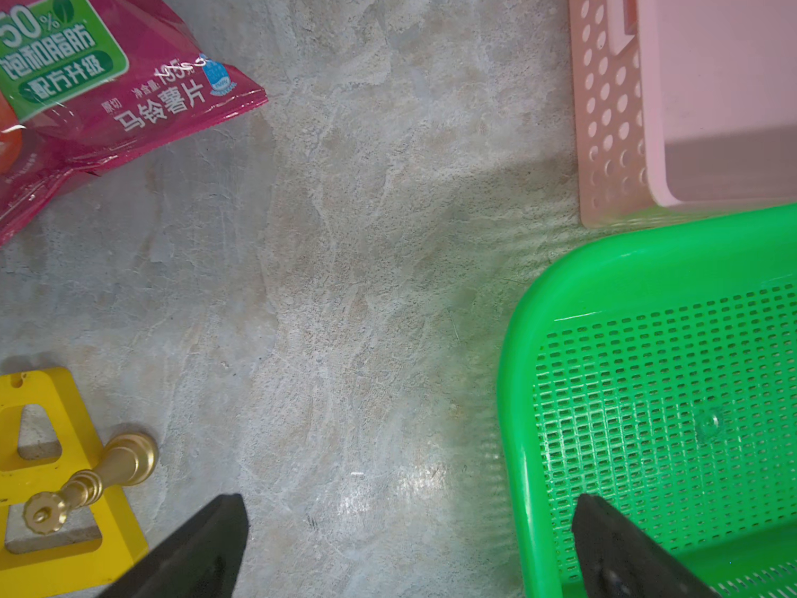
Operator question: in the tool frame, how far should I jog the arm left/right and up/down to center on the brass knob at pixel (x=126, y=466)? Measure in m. left by 0.166, down by 0.084
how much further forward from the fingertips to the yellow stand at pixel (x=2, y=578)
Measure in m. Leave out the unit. 0.052
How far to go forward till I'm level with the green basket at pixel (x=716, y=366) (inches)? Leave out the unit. 6.1
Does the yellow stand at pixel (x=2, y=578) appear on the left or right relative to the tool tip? left
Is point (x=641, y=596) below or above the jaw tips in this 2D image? Below.
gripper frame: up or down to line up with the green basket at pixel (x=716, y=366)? down
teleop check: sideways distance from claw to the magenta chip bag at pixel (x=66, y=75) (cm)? left by 16.1
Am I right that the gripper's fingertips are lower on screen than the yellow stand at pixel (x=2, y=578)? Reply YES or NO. NO.
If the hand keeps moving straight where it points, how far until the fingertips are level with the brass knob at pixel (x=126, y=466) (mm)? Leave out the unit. 81
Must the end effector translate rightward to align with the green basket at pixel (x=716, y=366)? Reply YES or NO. YES.
